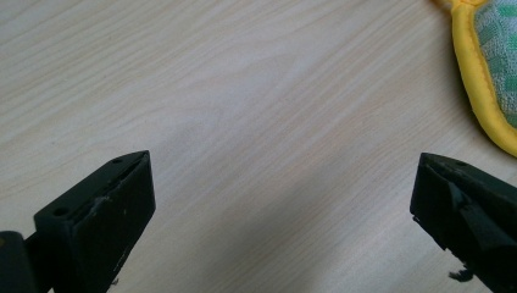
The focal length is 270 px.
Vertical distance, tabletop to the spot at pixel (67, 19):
0.0 centimeters
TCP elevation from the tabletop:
3.2 centimeters
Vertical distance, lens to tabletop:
14.3 centimeters
